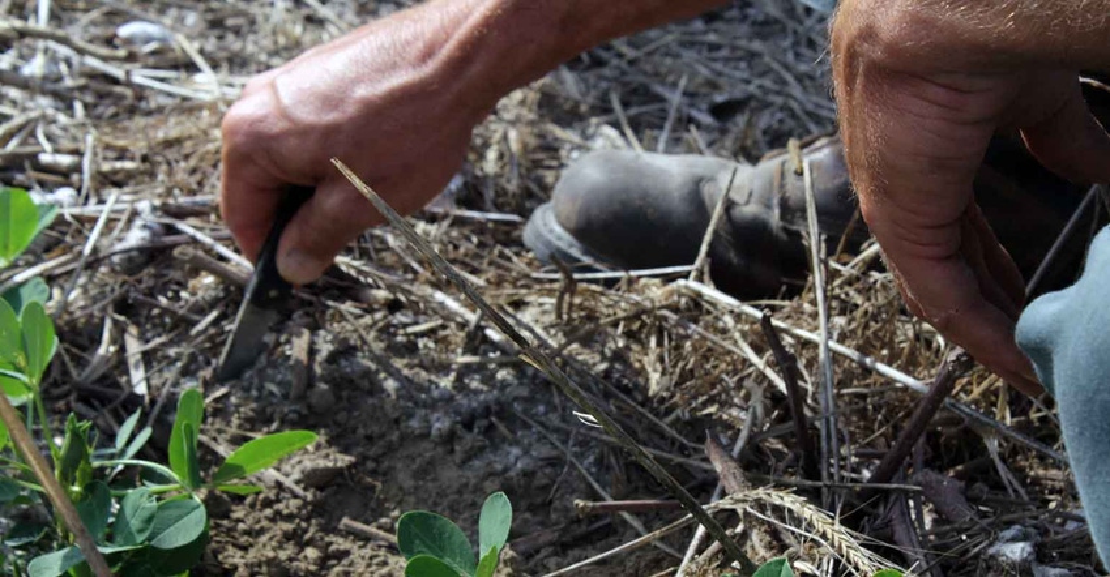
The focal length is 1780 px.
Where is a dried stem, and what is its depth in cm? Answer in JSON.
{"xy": [792, 396], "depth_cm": 80.4}
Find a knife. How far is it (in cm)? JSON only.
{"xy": [260, 296], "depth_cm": 91.2}
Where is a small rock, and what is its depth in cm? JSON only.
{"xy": [139, 239], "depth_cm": 99.5}
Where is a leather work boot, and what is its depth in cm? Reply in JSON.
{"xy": [775, 214], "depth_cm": 100.4}
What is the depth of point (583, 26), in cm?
90.4
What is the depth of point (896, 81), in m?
0.70
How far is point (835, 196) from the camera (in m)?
0.97
